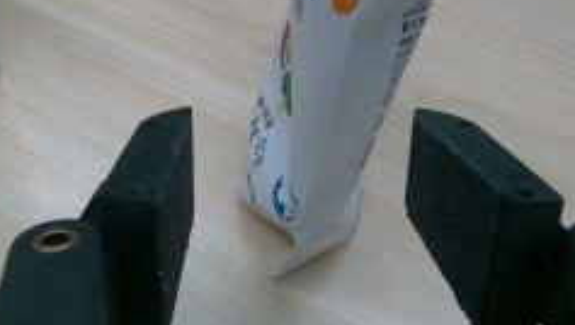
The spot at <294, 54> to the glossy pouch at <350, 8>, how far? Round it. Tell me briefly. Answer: Looks like 1 inch.
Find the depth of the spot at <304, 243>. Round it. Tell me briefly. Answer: Depth: 6 inches.
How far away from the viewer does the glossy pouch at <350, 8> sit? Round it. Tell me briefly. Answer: Looks like 4 inches.
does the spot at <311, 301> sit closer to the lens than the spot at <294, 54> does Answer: no
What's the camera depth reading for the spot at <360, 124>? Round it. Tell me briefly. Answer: Estimated at 4 inches.
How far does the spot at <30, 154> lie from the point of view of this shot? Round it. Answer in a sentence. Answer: I'd say 7 inches.
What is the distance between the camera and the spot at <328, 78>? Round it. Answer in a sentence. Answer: The camera is 4 inches from the spot at <328, 78>.
